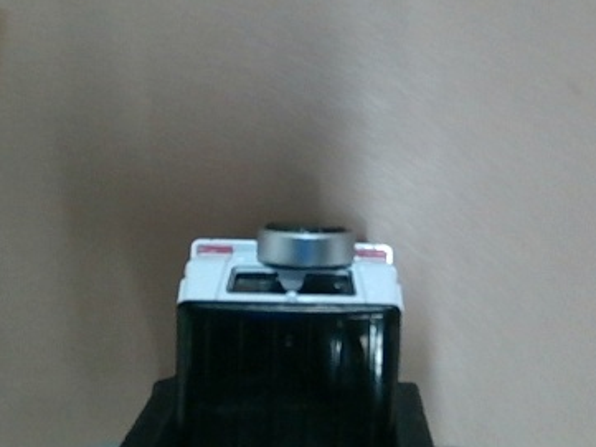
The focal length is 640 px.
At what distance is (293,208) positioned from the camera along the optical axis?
17.4 centimetres

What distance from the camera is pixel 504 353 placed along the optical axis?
182 mm

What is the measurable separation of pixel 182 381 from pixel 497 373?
98mm

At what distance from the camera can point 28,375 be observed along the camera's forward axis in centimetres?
17.6

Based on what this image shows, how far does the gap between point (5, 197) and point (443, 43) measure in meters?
0.12

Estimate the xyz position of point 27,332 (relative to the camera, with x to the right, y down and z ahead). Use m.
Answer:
(-0.071, 0.029, 0.174)

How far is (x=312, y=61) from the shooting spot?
169 millimetres

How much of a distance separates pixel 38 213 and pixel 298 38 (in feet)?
0.27

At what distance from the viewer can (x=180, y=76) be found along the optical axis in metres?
0.17

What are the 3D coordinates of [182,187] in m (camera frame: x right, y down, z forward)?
(-0.030, -0.010, 0.172)

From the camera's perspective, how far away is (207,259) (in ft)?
0.46

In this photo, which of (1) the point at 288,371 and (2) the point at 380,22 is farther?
(2) the point at 380,22

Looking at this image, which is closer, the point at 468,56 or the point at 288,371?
the point at 288,371

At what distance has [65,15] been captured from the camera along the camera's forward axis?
0.541 ft

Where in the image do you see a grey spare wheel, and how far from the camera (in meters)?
(306, 241), 0.134 meters

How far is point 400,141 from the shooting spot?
173 mm
